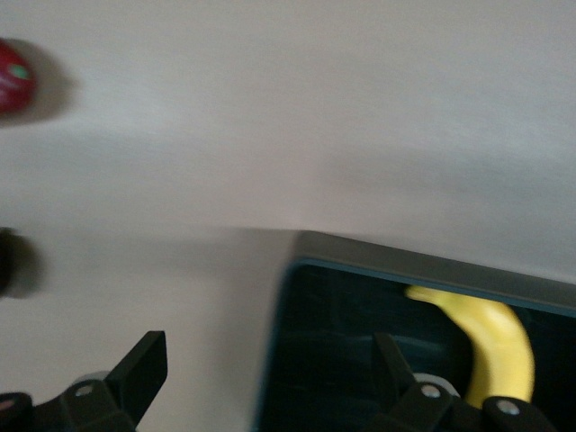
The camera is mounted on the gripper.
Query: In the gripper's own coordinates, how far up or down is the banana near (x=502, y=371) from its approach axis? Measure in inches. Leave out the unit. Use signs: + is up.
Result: -2.8
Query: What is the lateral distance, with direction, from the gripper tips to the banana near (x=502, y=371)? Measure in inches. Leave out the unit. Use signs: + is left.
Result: -7.1
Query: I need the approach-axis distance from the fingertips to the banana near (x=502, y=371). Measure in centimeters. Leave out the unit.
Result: 10.9
